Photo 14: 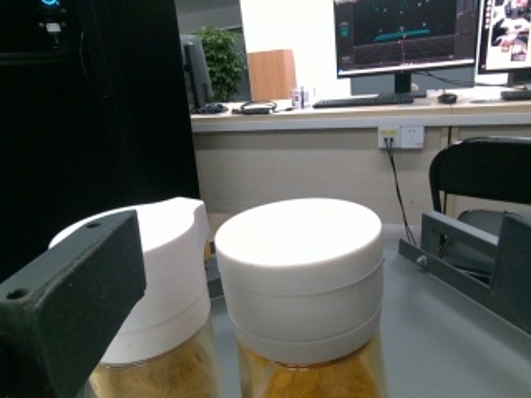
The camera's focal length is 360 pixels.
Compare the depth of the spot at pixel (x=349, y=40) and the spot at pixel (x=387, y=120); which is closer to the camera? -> The spot at pixel (x=387, y=120) is nearer.
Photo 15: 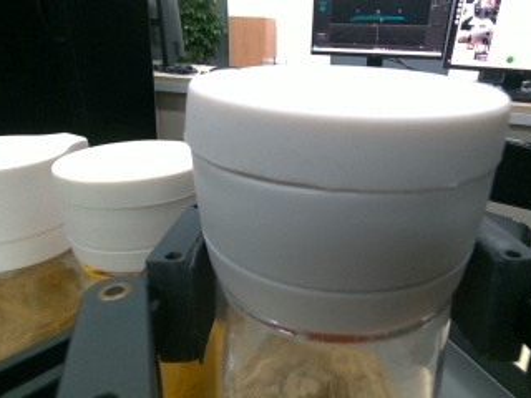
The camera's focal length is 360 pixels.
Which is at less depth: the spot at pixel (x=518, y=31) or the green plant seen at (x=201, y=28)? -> Looks like the spot at pixel (x=518, y=31).
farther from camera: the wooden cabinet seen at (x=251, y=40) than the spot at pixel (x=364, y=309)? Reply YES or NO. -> YES
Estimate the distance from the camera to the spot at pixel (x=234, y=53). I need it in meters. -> About 3.87m.
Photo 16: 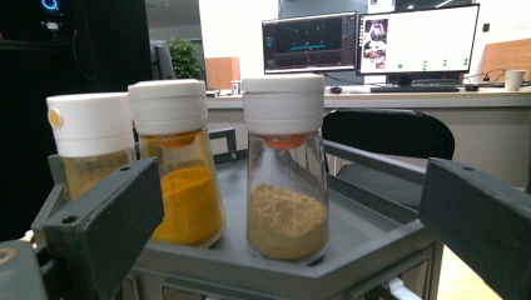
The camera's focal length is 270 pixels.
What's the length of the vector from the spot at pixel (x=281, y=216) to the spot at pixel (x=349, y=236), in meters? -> The distance is about 0.09m.
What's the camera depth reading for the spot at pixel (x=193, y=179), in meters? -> Roughly 0.21m from the viewpoint.
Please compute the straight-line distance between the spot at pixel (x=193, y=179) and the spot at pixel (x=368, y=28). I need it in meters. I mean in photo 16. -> Close to 1.71m.
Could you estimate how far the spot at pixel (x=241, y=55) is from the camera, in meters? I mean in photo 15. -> 3.85m, roughly.
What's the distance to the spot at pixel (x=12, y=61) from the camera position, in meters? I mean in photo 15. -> 1.33m or so.
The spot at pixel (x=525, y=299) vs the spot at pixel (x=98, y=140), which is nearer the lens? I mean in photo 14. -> The spot at pixel (x=525, y=299) is in front.
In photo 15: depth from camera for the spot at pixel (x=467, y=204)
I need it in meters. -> Approximately 0.06m.
